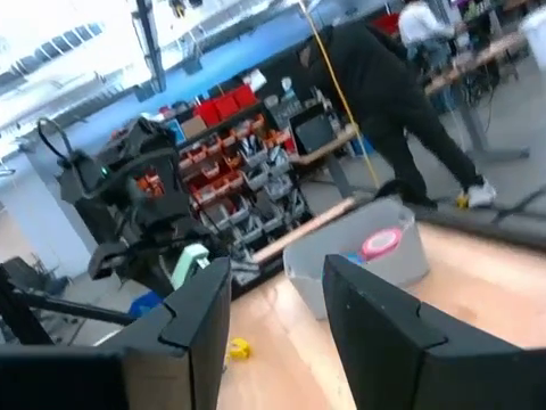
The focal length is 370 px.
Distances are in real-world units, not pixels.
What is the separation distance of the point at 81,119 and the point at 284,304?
4847mm

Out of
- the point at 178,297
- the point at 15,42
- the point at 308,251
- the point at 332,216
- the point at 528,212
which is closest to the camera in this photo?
the point at 178,297

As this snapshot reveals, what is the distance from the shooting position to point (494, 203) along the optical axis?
2396 mm

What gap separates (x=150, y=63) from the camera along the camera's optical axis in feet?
15.145

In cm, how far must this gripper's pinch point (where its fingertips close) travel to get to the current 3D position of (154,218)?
39.1

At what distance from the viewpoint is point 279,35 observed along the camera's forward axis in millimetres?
4913

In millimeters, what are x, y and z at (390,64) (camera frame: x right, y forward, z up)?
(676, 2209, 815)

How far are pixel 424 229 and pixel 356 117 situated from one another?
184.4cm

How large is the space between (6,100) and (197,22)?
2.405 metres

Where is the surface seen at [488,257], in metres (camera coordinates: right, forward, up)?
(0.275, 0.496, -0.068)

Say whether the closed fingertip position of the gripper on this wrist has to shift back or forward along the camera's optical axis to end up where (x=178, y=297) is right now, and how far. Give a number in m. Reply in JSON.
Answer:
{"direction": "back", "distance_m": 0.035}

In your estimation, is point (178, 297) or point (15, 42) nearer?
point (178, 297)

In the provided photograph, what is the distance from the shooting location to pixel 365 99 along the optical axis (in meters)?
2.257

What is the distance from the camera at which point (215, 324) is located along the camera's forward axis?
3.02 inches

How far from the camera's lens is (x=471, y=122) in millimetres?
3009

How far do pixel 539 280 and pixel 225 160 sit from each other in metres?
2.106

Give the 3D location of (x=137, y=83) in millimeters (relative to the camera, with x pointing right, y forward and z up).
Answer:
(-1768, 4651, 1572)

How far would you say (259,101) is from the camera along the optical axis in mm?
2397

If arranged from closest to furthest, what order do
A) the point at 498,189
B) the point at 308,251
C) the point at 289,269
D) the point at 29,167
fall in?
1. the point at 289,269
2. the point at 308,251
3. the point at 498,189
4. the point at 29,167

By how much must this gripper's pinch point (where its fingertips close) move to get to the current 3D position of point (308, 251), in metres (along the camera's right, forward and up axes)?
(0.059, 0.530, -0.060)

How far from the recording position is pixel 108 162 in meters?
0.509

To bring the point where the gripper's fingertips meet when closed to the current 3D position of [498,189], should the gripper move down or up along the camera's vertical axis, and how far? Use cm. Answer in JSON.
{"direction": "up", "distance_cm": 11.8}

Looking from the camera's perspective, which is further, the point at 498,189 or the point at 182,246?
the point at 498,189

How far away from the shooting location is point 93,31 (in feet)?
12.433

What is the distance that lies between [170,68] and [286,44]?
1.568 m

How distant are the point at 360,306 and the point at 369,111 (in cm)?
235.9
